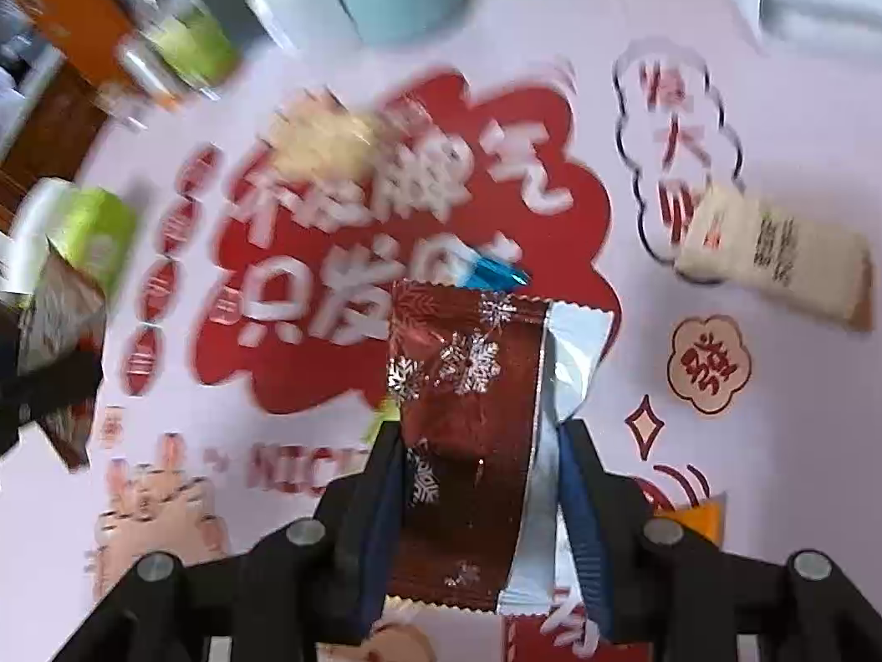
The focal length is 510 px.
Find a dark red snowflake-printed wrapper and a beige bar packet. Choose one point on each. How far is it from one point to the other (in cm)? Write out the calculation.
Dark red snowflake-printed wrapper: pixel (468, 437), depth ≈ 11.1 cm
Beige bar packet: pixel (773, 261), depth ≈ 27.0 cm
Offset across the image ≈ 18.6 cm
Depth offset = 27.0 - 11.1 = 15.9 cm
Straight-line distance = √(offset across the image² + depth offset²) = √(18.6² + 15.9²) = 24.5 cm
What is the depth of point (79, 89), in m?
1.11
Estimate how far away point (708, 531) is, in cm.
22.0
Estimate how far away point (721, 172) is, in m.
0.32
